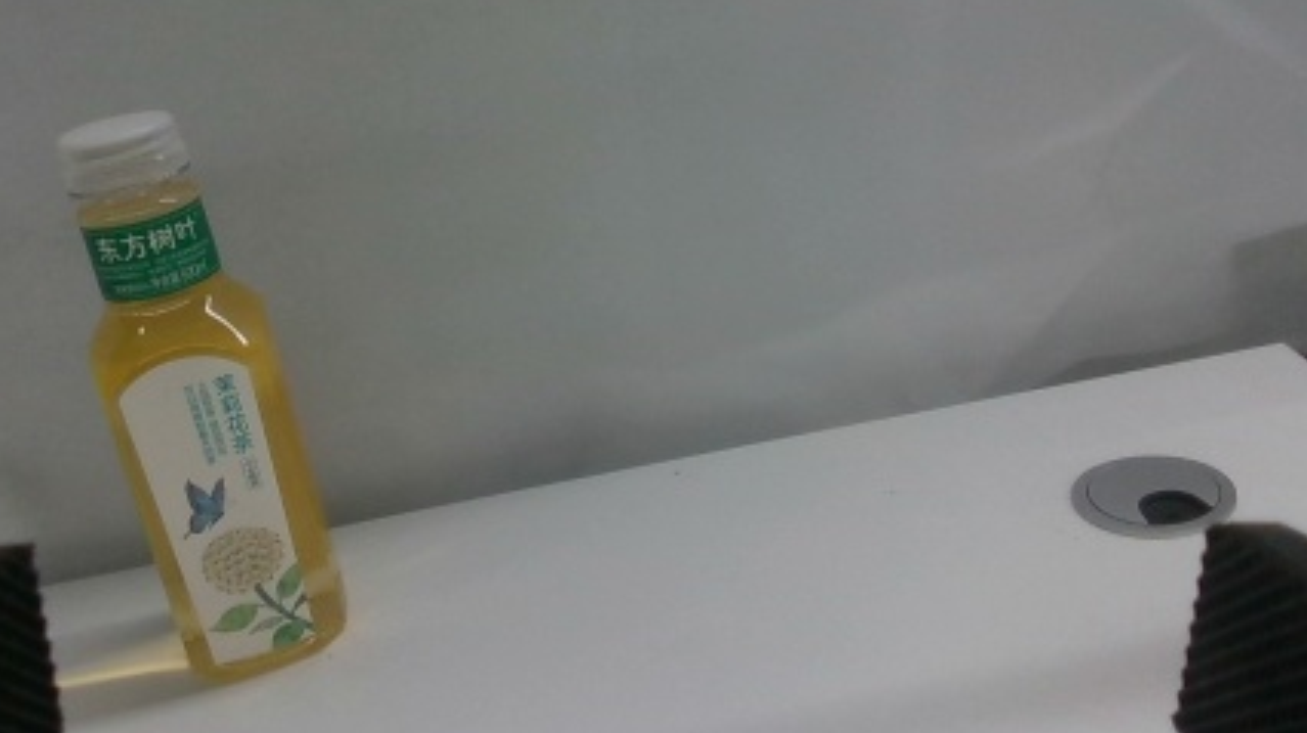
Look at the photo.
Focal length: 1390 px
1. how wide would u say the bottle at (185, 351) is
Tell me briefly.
Just about 6.2 centimetres.
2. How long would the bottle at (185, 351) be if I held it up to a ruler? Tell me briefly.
About 21.3 centimetres, I think.
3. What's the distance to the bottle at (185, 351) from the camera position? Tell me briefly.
Its depth is about 48.3 centimetres.
